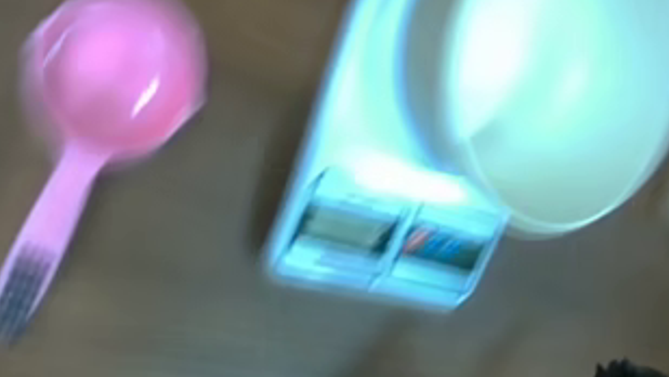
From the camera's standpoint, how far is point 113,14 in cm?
31.2

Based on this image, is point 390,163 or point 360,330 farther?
point 360,330

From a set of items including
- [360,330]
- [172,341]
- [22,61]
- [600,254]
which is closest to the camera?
[22,61]

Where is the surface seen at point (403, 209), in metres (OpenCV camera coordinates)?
(0.039, 0.011, 0.410)

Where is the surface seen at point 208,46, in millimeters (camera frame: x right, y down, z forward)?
(-64, -72, 347)

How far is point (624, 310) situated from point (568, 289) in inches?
2.94

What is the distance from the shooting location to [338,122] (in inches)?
14.64

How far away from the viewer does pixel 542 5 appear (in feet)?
1.311

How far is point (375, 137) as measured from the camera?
0.383m

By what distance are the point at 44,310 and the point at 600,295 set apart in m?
0.410

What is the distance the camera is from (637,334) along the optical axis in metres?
0.594

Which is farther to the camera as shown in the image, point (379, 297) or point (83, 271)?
point (379, 297)

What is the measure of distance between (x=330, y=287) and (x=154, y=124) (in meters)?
0.155

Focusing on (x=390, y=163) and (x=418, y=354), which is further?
(x=418, y=354)

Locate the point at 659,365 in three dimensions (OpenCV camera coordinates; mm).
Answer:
(274, 148, 621)

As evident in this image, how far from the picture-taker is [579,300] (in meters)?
0.545

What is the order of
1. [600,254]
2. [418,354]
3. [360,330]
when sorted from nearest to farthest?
[360,330]
[418,354]
[600,254]

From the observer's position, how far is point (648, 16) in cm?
38.3

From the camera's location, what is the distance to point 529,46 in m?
0.406

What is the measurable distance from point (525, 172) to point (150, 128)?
20.9 centimetres

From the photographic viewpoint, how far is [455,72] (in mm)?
298

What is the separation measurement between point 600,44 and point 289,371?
0.263 meters

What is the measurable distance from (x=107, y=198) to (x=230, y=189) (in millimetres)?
66
